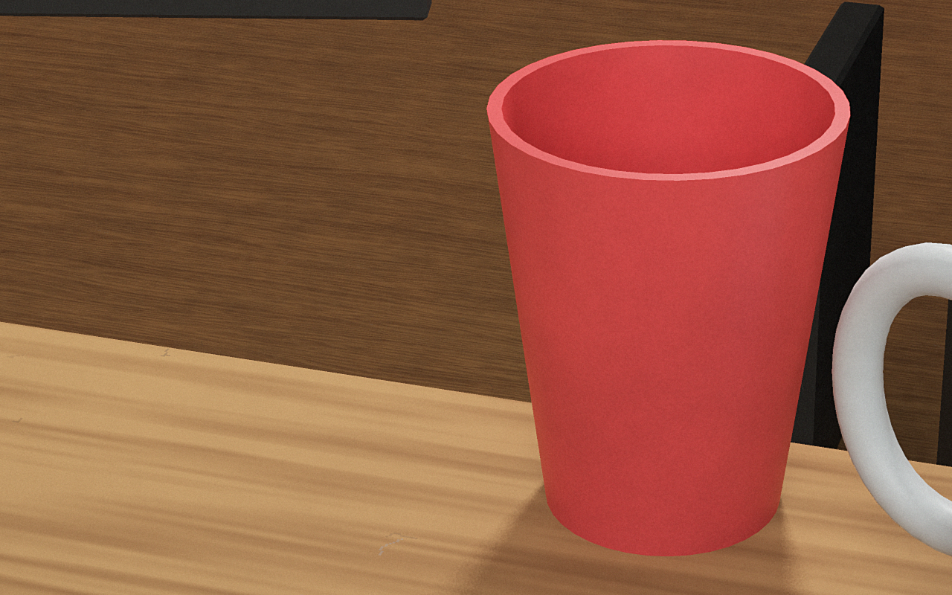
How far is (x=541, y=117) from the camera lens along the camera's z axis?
0.519 metres

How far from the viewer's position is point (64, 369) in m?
0.595

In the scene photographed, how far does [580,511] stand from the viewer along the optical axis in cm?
51.8

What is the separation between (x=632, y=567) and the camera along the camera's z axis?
20.16 inches

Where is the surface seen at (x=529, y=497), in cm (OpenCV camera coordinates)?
(1.2, 4.4, 53.7)

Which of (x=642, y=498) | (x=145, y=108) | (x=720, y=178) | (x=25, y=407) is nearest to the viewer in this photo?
(x=720, y=178)

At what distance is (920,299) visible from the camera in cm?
243.7

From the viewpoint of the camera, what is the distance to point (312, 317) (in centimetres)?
243.4

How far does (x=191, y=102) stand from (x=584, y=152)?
244.7 cm

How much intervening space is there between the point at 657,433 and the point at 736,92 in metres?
0.079

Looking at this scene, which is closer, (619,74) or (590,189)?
(590,189)

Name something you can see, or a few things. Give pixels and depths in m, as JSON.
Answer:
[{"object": "cup", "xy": [666, 278], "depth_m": 0.476}]

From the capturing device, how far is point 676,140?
20.99 inches

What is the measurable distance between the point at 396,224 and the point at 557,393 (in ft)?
6.960

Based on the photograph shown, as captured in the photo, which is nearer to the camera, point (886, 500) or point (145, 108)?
point (886, 500)

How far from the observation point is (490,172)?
8.975 ft

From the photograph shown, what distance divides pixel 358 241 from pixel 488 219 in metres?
0.146

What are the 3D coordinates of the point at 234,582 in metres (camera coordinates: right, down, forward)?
(-0.050, 0.060, 0.510)
